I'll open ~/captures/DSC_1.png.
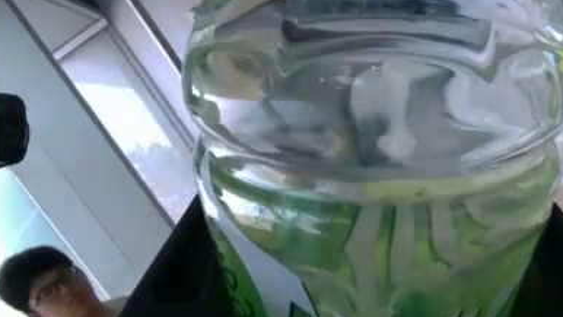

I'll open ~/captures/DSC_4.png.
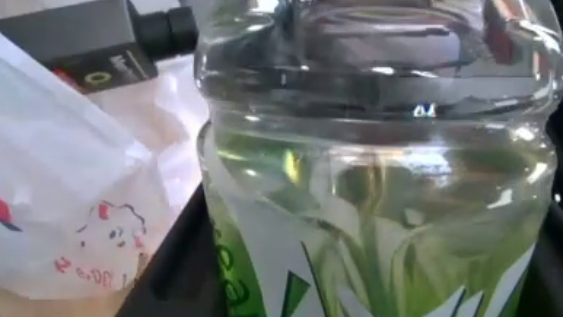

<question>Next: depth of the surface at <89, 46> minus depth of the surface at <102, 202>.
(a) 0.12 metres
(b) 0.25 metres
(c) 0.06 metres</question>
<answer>c</answer>
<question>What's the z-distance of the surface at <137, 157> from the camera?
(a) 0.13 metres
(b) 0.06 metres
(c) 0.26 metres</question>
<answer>c</answer>
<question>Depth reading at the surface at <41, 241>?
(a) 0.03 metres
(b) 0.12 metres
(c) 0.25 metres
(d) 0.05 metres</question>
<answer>c</answer>
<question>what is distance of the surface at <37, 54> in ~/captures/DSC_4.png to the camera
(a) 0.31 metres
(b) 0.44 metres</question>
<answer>a</answer>
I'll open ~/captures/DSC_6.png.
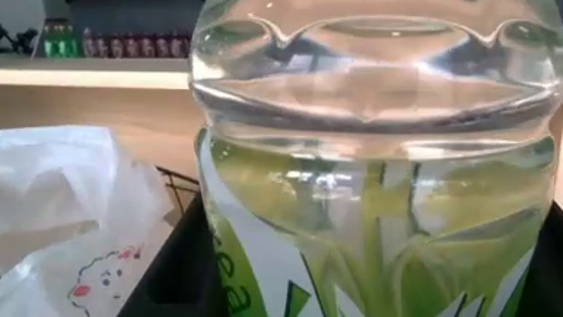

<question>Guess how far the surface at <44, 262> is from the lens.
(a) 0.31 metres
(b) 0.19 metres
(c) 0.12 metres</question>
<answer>a</answer>
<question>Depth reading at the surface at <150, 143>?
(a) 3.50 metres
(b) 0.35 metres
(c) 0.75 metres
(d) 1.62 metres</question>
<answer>c</answer>
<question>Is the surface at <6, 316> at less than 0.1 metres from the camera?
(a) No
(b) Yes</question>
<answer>a</answer>
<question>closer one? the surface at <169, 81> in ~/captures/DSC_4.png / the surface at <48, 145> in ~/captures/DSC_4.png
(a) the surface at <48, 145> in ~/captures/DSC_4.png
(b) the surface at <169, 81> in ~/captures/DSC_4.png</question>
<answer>a</answer>
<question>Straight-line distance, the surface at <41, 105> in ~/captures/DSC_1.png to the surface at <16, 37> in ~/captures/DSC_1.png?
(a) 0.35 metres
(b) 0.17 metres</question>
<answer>a</answer>
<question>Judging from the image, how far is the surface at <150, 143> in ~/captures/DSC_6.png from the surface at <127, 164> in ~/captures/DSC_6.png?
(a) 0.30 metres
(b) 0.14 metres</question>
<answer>a</answer>
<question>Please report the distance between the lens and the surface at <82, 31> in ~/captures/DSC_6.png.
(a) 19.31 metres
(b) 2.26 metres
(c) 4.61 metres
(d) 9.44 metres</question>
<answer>b</answer>
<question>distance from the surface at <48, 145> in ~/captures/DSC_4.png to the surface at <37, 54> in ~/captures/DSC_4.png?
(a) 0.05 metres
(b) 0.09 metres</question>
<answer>b</answer>
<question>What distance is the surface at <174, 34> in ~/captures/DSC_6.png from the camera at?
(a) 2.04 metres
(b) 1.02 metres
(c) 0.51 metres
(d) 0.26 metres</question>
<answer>a</answer>
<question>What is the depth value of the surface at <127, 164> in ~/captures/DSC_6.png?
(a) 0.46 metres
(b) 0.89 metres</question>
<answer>a</answer>
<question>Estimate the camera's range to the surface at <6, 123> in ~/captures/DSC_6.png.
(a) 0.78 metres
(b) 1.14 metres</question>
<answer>a</answer>
